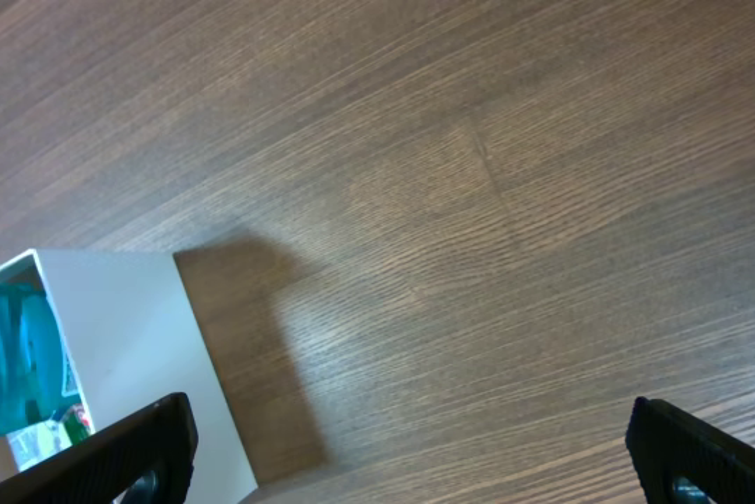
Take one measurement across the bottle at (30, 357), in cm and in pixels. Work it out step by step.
Real size ≈ 7.2 cm
Edge pixels: (30, 286), (30, 423)
Size in pixels = 423 - 286 = 137 px
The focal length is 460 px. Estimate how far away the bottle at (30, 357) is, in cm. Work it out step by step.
Depth = focal length · real size / size in pixels = 460 · 7.2 / 137 = 24.2 cm
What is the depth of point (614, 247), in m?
0.277
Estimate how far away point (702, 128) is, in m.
0.268
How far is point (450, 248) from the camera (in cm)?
29.9
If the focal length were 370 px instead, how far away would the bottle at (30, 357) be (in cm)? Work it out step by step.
Depth = focal length · real size / size in pixels = 370 · 7.2 / 137 = 19.4 cm
